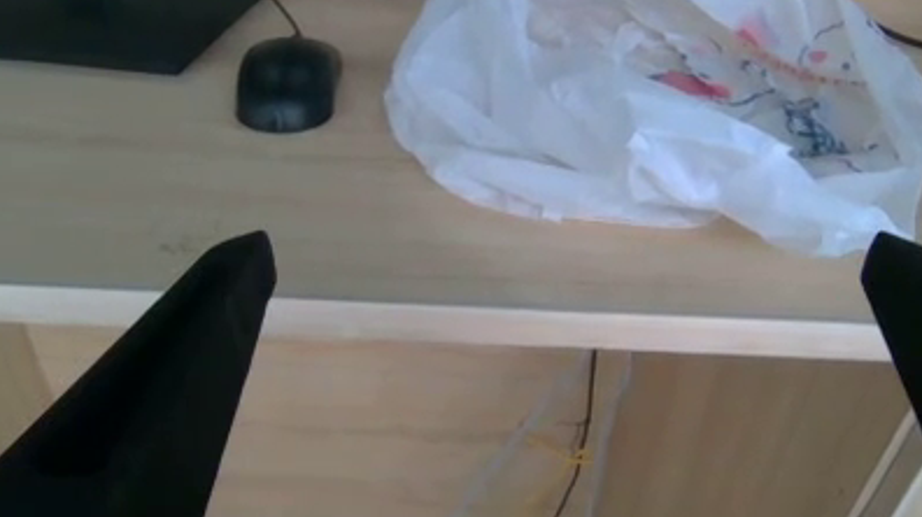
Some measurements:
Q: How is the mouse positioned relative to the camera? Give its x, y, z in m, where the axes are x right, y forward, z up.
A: (-0.118, 0.403, 0.118)
